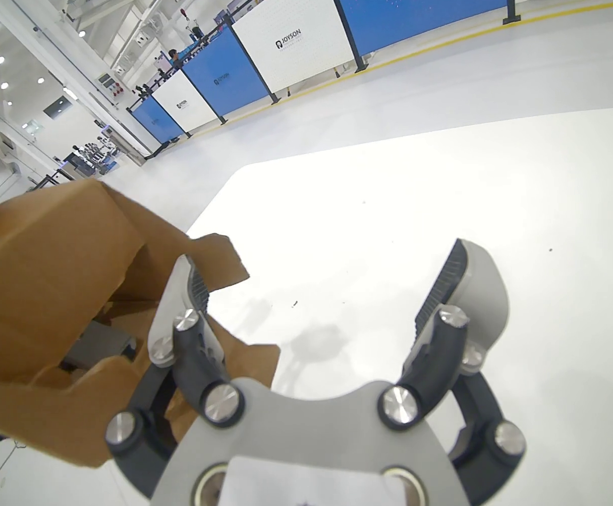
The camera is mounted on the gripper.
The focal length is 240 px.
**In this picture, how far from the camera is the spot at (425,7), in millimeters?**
2099 mm

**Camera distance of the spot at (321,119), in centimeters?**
249.9 cm

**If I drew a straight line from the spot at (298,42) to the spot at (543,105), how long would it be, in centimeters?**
282.7 cm

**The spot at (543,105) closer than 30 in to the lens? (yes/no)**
no

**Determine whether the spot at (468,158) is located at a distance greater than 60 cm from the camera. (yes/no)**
no

